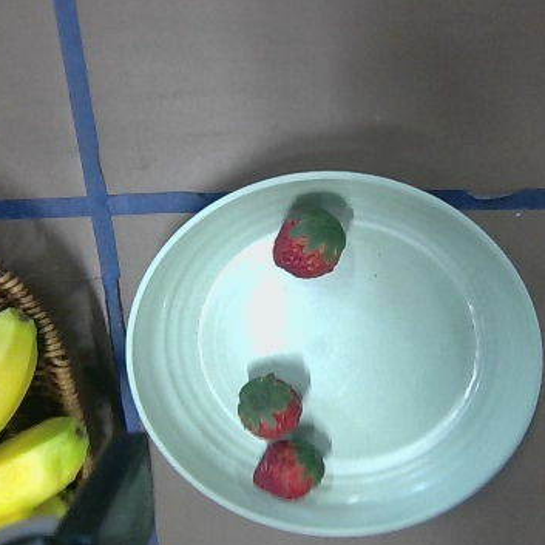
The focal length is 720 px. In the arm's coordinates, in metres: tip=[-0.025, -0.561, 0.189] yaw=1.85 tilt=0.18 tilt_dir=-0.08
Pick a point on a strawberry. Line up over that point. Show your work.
Strawberry: at (311, 240)
Going straight down, the gripper lands at: (372, 212)
Error right in the picture ≈ -0.027 m
Error up in the picture ≈ -0.007 m
Picture right, in the arm's axes = (cos(yaw), sin(yaw)) = (cos(1.85), sin(1.85)) = (-0.276, 0.961)
Picture up, in the arm's axes = (-sin(yaw), cos(yaw)) = (-0.961, -0.276)
Move = error right * picture right + error up * picture up = -0.027 * (-0.276, 0.961) + (-0.007) * (-0.961, -0.276) = (0.014, -0.024) m
Target = tip + move = (-0.025, -0.561) + (0.014, -0.024) = (-0.011, -0.585) m
Distance to move = sqrt(0.014^2 + (-0.024)^2) = 0.028 m
Lined up before moving (within 0.02 m)? 0.028 >= 0.02, so no
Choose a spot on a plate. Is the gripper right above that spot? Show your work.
Plate: at (411, 348)
Going straight down, the gripper lands at: (372, 212)
Error right in the picture ≈ 0.019 m
Error up in the picture ≈ -0.072 m
Picture right, in the arm's axes = (cos(yaw), sin(yaw)) = (cos(1.85), sin(1.85)) = (-0.276, 0.961)
Picture up, in the arm's axes = (-sin(yaw), cos(yaw)) = (-0.961, -0.276)
Move = error right * picture right + error up * picture up = 0.019 * (-0.276, 0.961) + (-0.072) * (-0.961, -0.276) = (0.064, 0.038) m
Target = tip + move = (-0.025, -0.561) + (0.064, 0.038) = (0.039, -0.523) m
Distance to move = sqrt(0.064^2 + 0.038^2) = 0.074 m
Lined up (within 0.02 m)? 0.074 >= 0.02, so no
